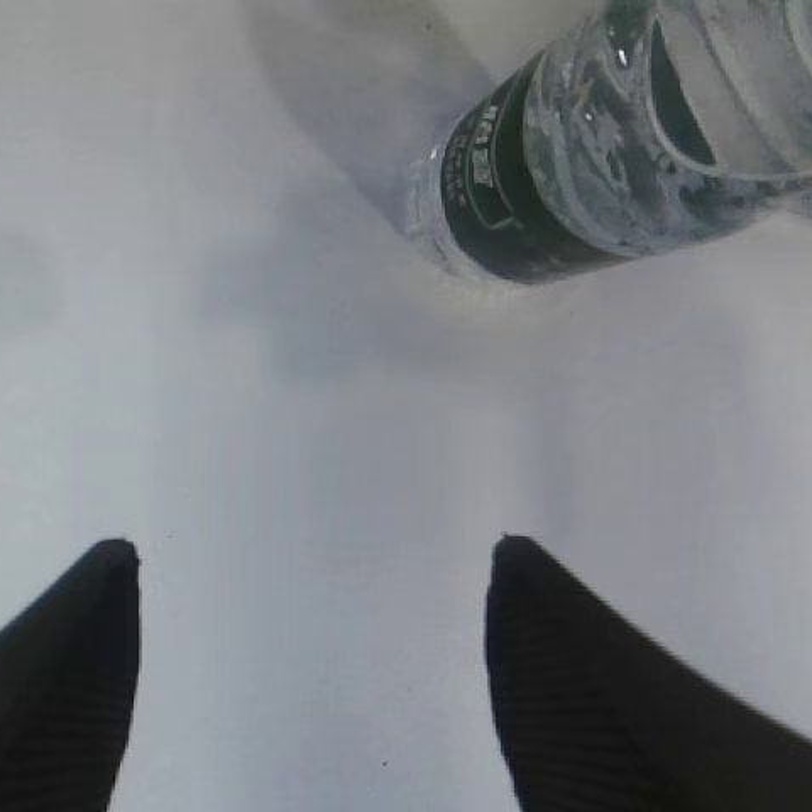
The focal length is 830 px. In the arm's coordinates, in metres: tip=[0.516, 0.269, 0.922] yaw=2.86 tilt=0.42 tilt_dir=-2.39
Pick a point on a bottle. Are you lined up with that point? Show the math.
Bottle: pixel (665, 122)
Going straight down, the gripper lands at: (205, 475)
Gap right in the image ≈ 0.075 m
Gap up in the image ≈ 0.082 m
Image right, in the arm's axes = (cos(yaw), sin(yaw)) = (cos(2.86), sin(2.86)) = (-0.961, 0.278)
Image up, in the arm's axes = (-sin(yaw), cos(yaw)) = (-0.278, -0.961)
Move = gap right × image right + gap up × image up = 0.075 × (-0.961, 0.278) + 0.082 × (-0.278, -0.961) = (-0.095, -0.058) m
Target = tip + move = (0.516, 0.269) + (-0.095, -0.058) = (0.421, 0.211) m
Length of the move = √((-0.095)² + (-0.058)²) = 0.111 m
Lined up (within 0.02 m)? 0.111 ≥ 0.02, so no
